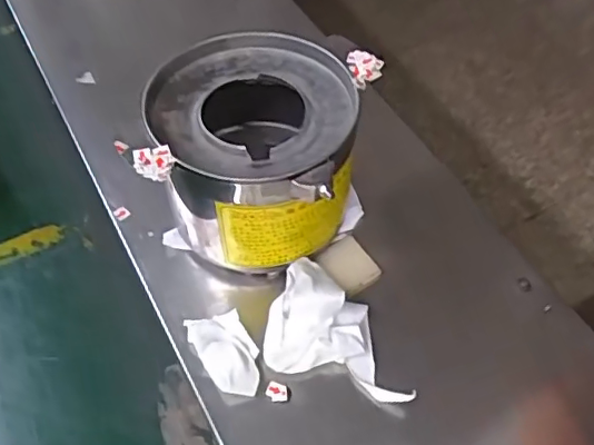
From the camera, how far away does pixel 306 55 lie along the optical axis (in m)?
0.45

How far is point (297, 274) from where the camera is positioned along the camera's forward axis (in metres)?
0.44

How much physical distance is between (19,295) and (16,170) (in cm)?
12.1

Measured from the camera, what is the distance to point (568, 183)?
144.2cm

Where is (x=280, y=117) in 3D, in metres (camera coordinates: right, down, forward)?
(-0.013, -0.084, 0.495)

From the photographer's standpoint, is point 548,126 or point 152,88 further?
point 548,126

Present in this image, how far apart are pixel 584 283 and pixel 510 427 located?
83.1 centimetres

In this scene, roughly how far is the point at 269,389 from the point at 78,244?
21.0 centimetres

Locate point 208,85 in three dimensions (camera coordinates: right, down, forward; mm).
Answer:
(-63, -98, 444)

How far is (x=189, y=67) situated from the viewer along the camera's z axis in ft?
1.47

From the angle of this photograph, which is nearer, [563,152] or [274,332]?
[274,332]

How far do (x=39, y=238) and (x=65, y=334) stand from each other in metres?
0.09

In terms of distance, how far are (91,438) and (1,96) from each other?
0.34 metres

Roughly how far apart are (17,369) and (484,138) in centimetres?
131.9

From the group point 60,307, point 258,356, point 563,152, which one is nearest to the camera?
point 258,356

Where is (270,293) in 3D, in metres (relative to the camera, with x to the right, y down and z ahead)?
(-0.020, 0.054, 0.473)

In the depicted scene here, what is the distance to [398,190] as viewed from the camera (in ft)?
1.79

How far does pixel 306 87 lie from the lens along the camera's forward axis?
1.469 ft

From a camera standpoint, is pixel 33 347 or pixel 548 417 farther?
pixel 548 417

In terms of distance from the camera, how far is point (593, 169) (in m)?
1.47

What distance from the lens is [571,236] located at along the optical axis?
4.413 feet

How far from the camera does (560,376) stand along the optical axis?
0.60m

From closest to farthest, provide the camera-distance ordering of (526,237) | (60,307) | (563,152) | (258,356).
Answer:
(258,356) → (60,307) → (526,237) → (563,152)
